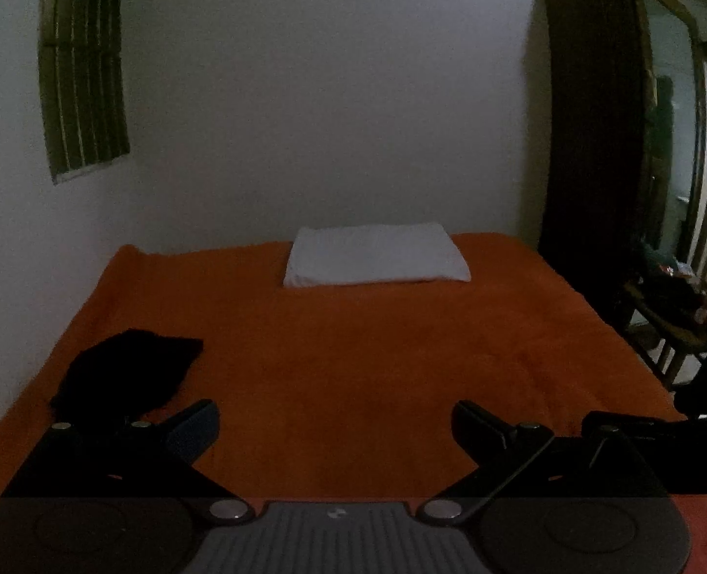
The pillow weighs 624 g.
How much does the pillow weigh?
624 g
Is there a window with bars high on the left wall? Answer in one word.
Yes
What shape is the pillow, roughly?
roughly rectangular
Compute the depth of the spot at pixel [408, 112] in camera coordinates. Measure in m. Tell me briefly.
Roughly 1.48 m.
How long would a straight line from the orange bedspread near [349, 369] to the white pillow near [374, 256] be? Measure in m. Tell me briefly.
Just about 0.52 m.
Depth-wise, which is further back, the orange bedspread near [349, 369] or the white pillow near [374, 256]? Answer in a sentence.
It would be the white pillow.
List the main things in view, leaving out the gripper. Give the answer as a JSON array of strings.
["bed with an orange cover", "white pillow", "black bundle on the bed", "barred window", "tall dark furniture", "mirror", "pale walls"]
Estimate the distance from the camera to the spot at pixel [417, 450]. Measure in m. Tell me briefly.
Somewhere near 0.61 m.
